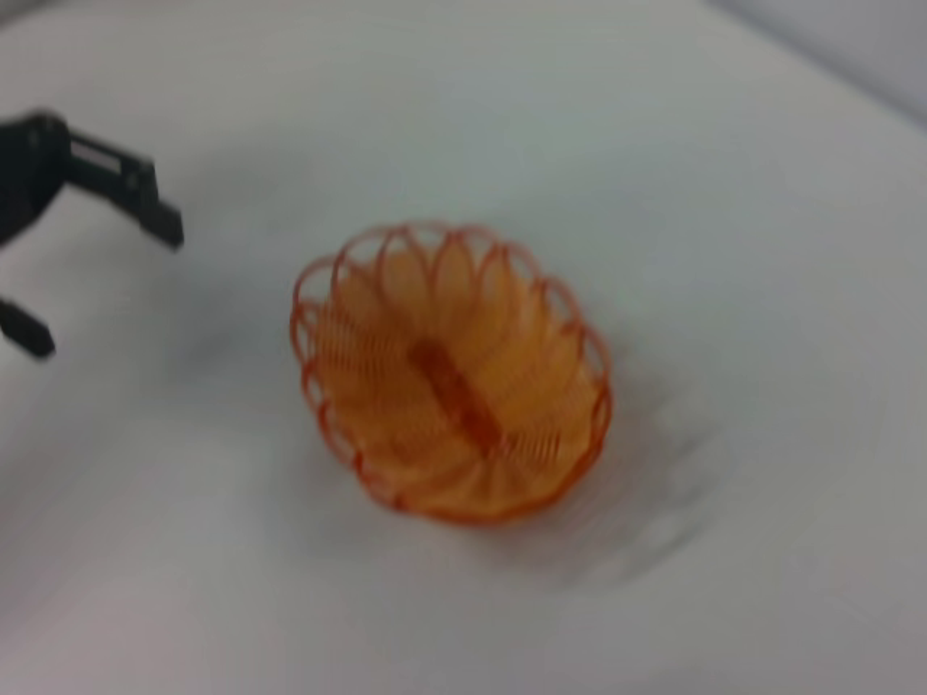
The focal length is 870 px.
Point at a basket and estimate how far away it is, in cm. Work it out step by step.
Position in the image: (456, 391)
Edges: (325, 435), (578, 309)
Apparent span = √((578 - 325)² + (435 - 309)²) = 283 px
Actual span ≈ 13.8 cm
Depth = focal length · actual span / apparent span = 870 · 13.8 / 283 = 42.4 cm
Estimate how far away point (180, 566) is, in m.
0.397
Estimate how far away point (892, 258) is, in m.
0.418
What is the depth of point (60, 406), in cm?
46.9
